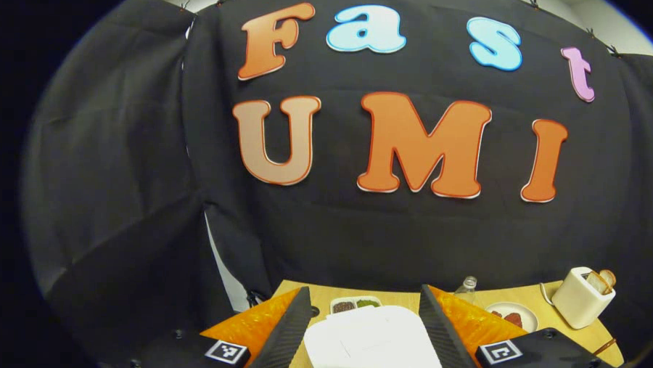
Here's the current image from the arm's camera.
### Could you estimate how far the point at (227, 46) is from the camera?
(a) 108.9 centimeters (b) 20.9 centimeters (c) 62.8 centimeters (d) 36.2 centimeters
c

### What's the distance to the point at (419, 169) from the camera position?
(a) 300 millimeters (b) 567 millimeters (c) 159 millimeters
b

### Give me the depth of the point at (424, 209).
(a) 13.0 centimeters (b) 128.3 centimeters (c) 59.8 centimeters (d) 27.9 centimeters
c

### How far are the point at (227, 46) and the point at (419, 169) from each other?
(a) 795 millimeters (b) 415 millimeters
a

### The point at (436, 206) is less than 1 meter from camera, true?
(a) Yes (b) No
a

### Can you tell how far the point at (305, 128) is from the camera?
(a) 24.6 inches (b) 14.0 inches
a

